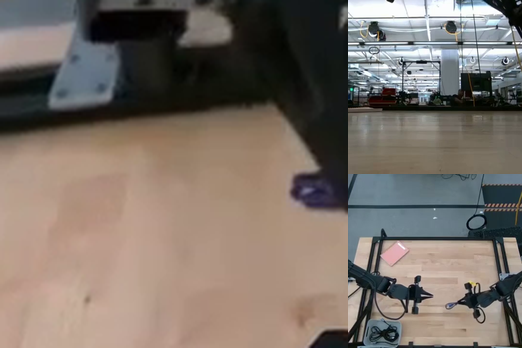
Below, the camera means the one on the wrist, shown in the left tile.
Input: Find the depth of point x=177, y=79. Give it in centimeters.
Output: 61.4 cm
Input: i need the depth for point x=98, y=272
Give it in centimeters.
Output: 48.9 cm
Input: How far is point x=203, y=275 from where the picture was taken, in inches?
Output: 18.4 in
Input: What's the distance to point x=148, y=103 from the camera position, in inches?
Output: 24.1 in
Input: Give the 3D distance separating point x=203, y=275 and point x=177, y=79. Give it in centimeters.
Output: 19.9 cm
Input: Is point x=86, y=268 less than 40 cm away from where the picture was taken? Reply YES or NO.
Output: NO
